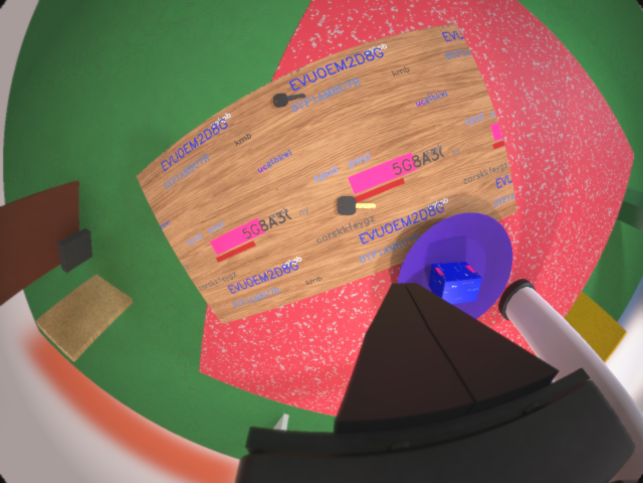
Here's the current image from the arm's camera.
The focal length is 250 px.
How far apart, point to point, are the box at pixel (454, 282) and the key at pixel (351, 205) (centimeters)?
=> Around 18.3 centimeters.
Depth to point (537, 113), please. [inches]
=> Around 10.2 inches.
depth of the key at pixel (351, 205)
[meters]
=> Around 0.338 meters.
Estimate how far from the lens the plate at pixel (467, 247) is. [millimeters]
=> Around 349 millimeters.
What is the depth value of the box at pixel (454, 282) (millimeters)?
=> Around 308 millimeters.
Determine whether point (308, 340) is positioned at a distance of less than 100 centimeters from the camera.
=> Yes.
